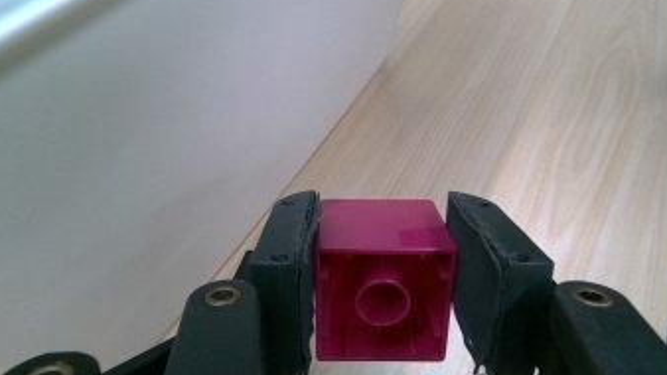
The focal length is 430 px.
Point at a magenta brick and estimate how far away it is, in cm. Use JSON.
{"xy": [385, 251], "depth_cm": 8.7}
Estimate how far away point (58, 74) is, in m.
0.063
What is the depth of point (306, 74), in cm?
15.6
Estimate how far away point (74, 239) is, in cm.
9.0
